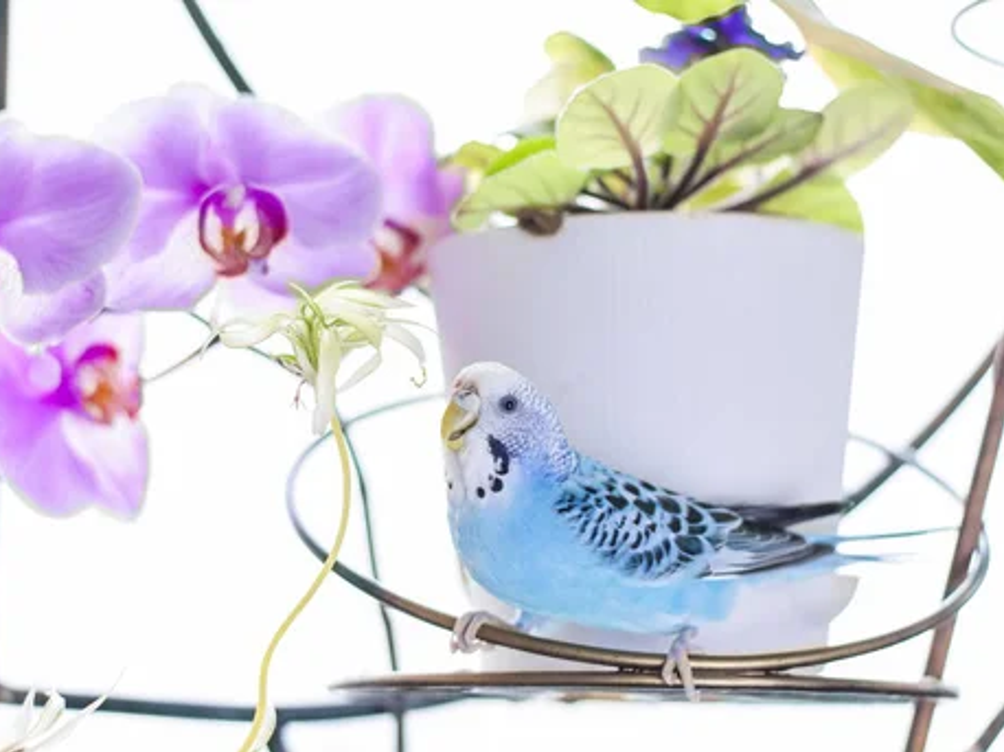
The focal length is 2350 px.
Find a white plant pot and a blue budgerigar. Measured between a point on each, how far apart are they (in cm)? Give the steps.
White plant pot: pixel (676, 371), depth ≈ 67.2 cm
Blue budgerigar: pixel (597, 529), depth ≈ 63.7 cm
Gap in the image plane ≈ 5.0 cm
Depth gap = 67.2 − 63.7 = 3.5 cm
Total distance = √(gap in the image plane² + depth gap²) = √(5.0² + 3.5²) = 6.1 cm
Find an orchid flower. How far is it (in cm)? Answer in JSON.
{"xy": [237, 202], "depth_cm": 70.9}
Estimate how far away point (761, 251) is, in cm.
67.4
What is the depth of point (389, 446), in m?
0.915
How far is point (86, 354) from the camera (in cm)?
71.2
